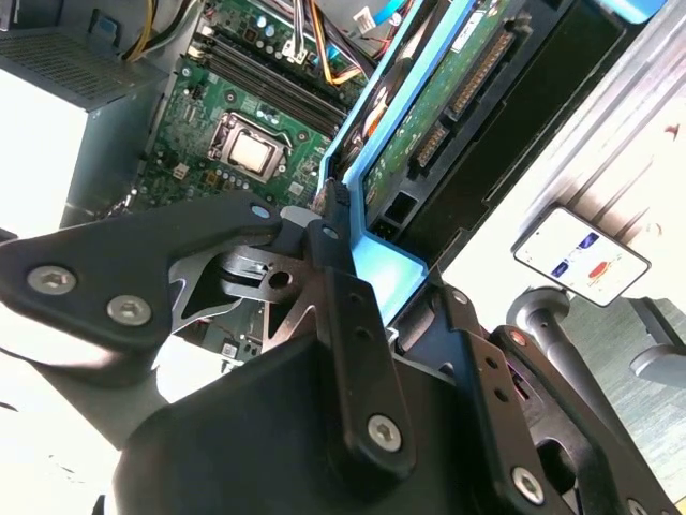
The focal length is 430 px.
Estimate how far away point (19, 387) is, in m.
0.061
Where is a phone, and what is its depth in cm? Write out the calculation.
Location: (563, 247)
Edges: (563, 286), (598, 231)
Span in pixels = √((598 - 563)² + (286 - 231)²) = 65 px
True span ≈ 7.7 cm
Depth = focal length × true span / span in pixels = 430 × 7.7 / 65 = 50.9 cm
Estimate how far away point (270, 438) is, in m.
0.061
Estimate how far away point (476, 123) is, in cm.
11.2
